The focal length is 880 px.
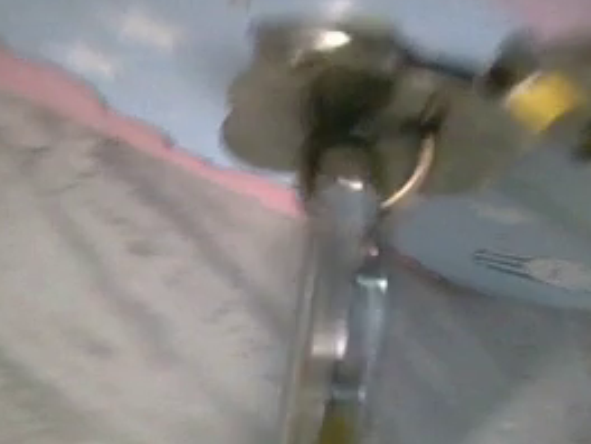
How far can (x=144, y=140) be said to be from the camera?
10.0 cm

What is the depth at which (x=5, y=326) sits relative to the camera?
8.9cm

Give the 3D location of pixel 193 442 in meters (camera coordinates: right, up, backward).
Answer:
(-0.013, -0.028, -0.107)

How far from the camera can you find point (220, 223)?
0.108 meters

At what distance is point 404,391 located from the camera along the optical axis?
135mm

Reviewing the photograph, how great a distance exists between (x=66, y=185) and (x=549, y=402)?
4.26 inches

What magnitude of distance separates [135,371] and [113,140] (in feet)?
0.087

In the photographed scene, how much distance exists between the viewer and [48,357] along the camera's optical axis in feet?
0.304

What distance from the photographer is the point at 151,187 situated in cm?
10.1

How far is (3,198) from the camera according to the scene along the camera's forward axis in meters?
0.089

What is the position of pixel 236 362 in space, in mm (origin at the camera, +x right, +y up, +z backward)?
(-8, -18, -111)

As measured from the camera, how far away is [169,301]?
10.4 centimetres

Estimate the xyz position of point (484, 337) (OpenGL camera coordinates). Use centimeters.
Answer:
(3.2, -2.0, -14.9)

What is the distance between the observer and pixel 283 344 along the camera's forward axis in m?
0.117
